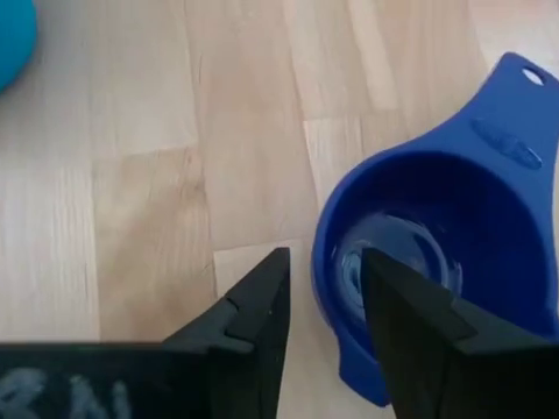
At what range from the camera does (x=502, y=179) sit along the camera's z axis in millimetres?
122

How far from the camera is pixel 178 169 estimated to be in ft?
0.549

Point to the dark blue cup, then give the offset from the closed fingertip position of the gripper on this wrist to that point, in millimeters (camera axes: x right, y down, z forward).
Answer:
(455, 243), offset (55, -5, 35)

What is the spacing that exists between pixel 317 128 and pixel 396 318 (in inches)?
4.41

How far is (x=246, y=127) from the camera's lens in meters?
0.173

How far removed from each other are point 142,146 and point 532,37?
0.200 meters

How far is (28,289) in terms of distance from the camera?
0.155 m

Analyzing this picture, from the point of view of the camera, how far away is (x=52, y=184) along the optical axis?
0.541ft

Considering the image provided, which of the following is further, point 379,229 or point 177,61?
point 177,61

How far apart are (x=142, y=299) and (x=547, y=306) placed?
0.474 ft

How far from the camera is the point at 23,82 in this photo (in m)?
0.175

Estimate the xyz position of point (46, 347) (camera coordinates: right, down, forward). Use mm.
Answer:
(-22, 13, 35)

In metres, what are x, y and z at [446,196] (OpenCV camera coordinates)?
(0.062, -0.005, 0.138)

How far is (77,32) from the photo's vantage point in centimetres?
18.2

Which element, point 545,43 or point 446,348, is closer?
point 446,348

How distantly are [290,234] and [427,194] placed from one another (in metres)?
0.058

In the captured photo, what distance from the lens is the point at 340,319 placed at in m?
0.108
